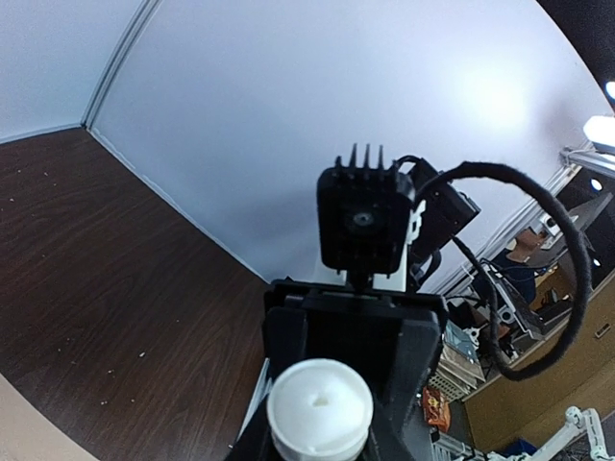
**Question:** Is the spot at pixel column 348, row 123 nearer the camera than the spot at pixel column 110, row 395, or is it the reverse?
**Answer:** the spot at pixel column 110, row 395

**Question:** How much is the distance from the spot at pixel column 373, row 371 to the spot at pixel column 110, row 395? Roughly is fine.
**Answer:** about 36 centimetres

**Question:** Looking at this photo, what's the depth of the spot at pixel column 230, row 240? Roughly is fine.
**Answer:** about 80 centimetres

**Question:** Would the spot at pixel column 573, row 167 be farther from the viewpoint than the spot at pixel column 373, row 371? Reply YES or NO.
**Answer:** YES

**Question:** Report the point-to-point distance between the spot at pixel column 363, row 83 and the spot at pixel column 230, row 240. Roughly is fine.
**Answer:** about 49 centimetres

**Question:** From the camera's point of view, is the spot at pixel column 363, row 83 more than 120 centimetres away? Reply YES or NO.
**Answer:** NO

**Question:** From where this photo was taken, how far away is the spot at pixel column 179, row 19? Roughly is fine.
**Answer:** about 60 centimetres

